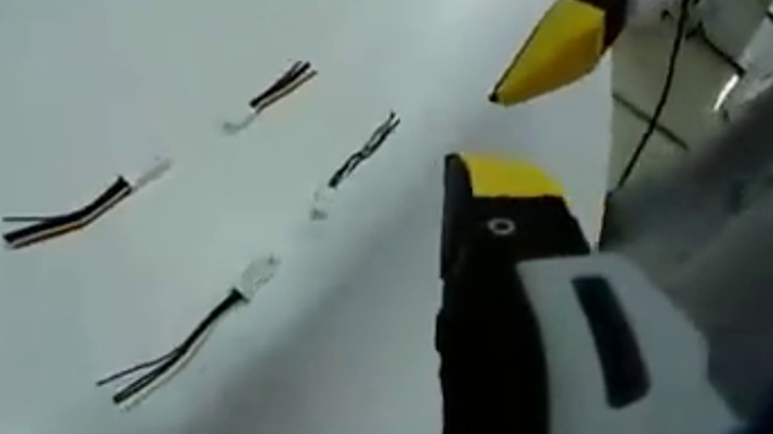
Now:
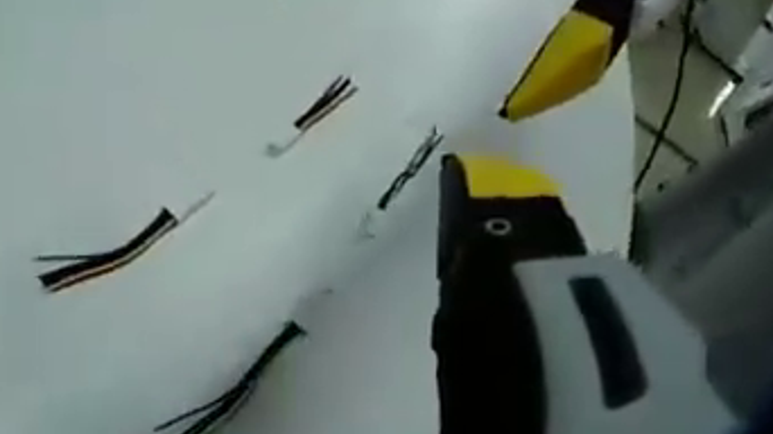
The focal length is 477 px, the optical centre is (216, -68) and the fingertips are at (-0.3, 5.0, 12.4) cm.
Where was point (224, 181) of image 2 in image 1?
[179, 151]
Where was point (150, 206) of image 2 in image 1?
[108, 175]
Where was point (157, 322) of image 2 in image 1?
[108, 280]
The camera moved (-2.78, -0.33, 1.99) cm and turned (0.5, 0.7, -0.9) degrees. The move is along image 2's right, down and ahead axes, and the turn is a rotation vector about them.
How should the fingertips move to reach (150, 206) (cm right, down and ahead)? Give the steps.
Same point in image 1: (108, 175)
Lens distortion: too large to triangulate
Depth ≈ 19.4 cm
Right of the camera ≈ -3.1 cm
Down from the camera ≈ 12.8 cm
Offset = (right, down, depth) − fingertips = (-3.1, 12.8, 19.4) − (-0.3, 5.0, 12.4) = (-2.8, 7.8, 7.0) cm
Between the fingers? no
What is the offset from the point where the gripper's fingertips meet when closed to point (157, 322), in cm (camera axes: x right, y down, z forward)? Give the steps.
Same point in image 1: (108, 280)
Lens distortion: too large to triangulate
Depth ≈ 14.4 cm
Right of the camera ≈ -2.4 cm
Down from the camera ≈ 15.8 cm
Offset = (right, down, depth) − fingertips = (-2.4, 15.8, 14.4) − (-0.3, 5.0, 12.4) = (-2.1, 10.8, 2.0) cm
Between the fingers? no
